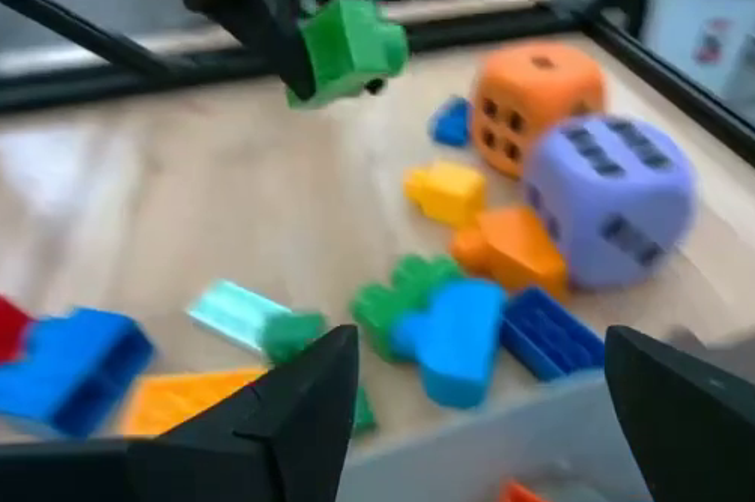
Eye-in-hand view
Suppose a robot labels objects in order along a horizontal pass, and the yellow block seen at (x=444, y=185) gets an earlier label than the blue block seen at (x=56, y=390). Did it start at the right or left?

right

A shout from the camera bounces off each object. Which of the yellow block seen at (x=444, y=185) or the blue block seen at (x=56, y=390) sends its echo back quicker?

the blue block

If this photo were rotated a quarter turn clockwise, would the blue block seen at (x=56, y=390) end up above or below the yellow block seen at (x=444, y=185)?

above

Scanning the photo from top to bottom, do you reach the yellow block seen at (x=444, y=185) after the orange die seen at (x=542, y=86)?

yes

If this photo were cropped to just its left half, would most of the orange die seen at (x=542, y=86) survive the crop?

no

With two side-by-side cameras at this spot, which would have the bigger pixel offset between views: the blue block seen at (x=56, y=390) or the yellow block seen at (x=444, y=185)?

the blue block

